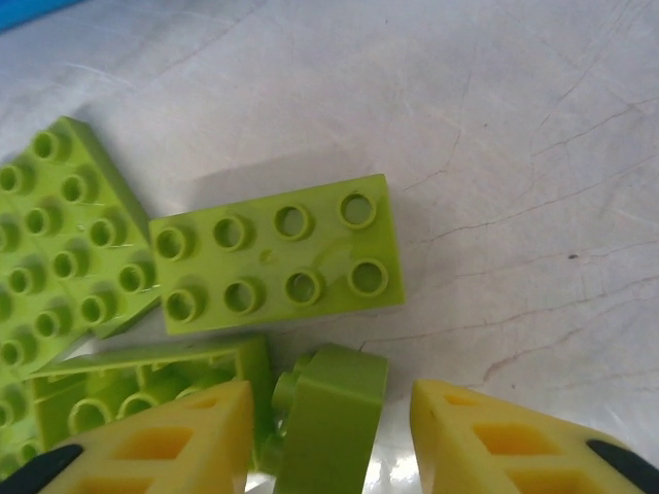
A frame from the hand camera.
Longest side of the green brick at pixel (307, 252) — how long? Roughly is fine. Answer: 6 centimeters.
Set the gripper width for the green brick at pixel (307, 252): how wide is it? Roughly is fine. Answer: 3 centimeters.
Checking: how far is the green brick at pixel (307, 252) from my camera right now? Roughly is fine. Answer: 10 centimeters.
